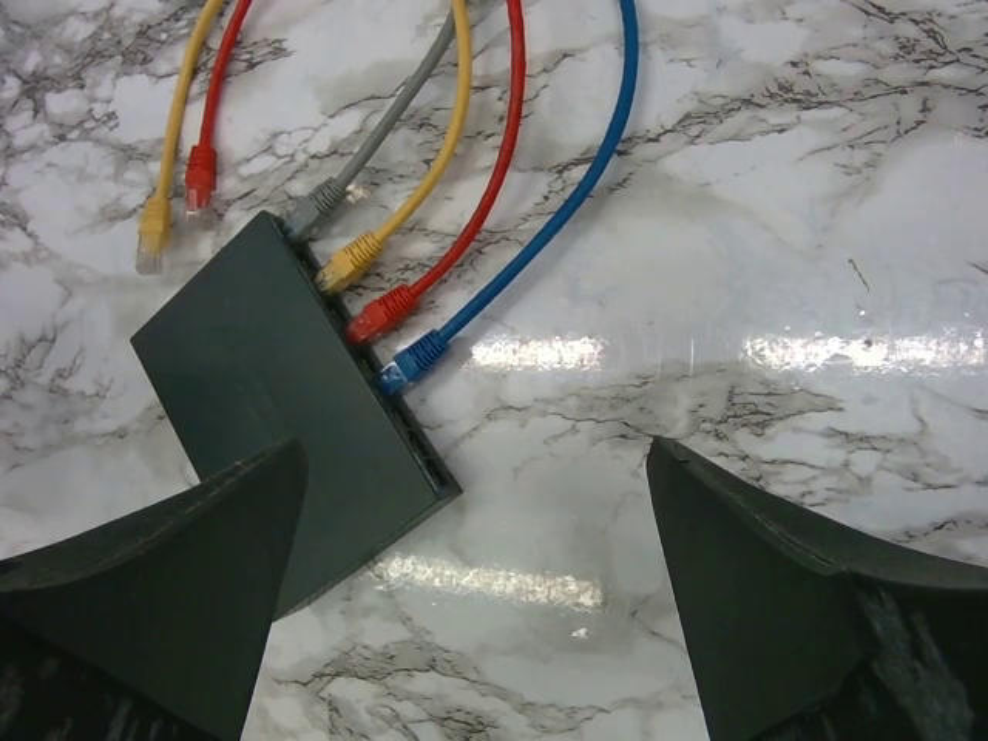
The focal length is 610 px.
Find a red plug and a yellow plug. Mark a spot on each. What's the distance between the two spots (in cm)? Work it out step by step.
Red plug: at (386, 312), depth ~ 26.5 cm
Yellow plug: at (355, 258), depth ~ 27.0 cm
Difference across the image ~ 2.9 cm
Depth difference = 27.0 - 26.5 = 0.5 cm
Straight-line distance = sqrt(difference across the image**2 + depth difference**2) = sqrt(2.9**2 + 0.5**2) = 2.9 cm
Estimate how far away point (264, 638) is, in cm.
12.4
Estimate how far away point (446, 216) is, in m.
0.28
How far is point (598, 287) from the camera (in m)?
0.25
